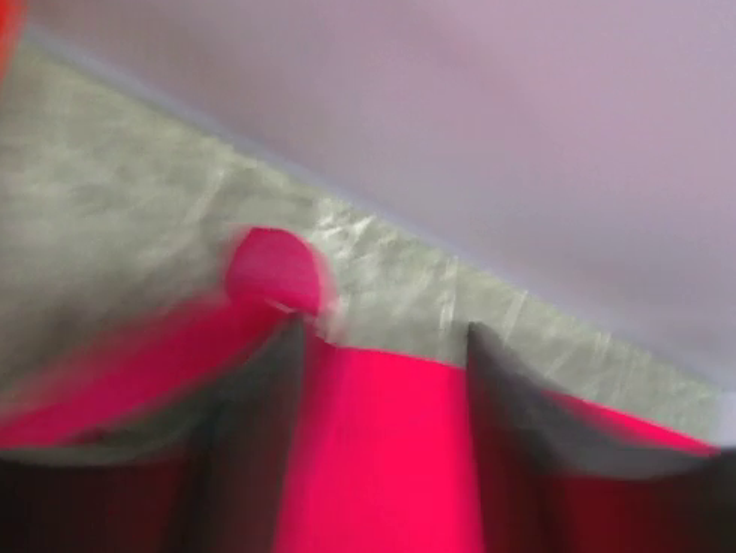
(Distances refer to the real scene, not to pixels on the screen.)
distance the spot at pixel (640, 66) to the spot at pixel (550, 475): 185mm.
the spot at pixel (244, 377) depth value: 104mm.
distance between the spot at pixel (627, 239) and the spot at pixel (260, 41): 245mm.
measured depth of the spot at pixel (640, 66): 197mm.
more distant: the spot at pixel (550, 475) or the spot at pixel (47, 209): The spot at pixel (47, 209).
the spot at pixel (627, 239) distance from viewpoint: 354mm.
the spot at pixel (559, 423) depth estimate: 82mm.
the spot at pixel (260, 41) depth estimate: 238mm.
